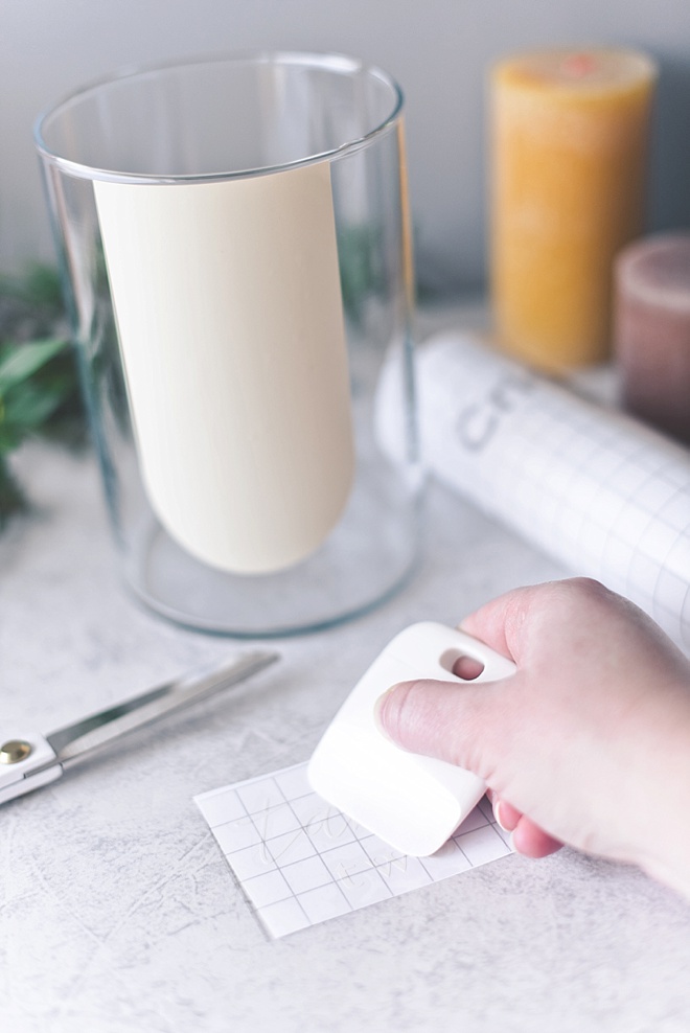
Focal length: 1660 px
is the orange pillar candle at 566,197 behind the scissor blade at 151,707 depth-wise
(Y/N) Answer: Y
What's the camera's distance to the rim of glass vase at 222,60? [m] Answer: 0.687 metres
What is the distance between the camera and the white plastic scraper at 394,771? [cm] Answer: 55.5 centimetres
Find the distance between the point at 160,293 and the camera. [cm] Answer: 58.8 centimetres
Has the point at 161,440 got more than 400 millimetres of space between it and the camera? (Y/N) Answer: Y
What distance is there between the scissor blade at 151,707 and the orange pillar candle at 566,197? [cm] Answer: 32.6 centimetres
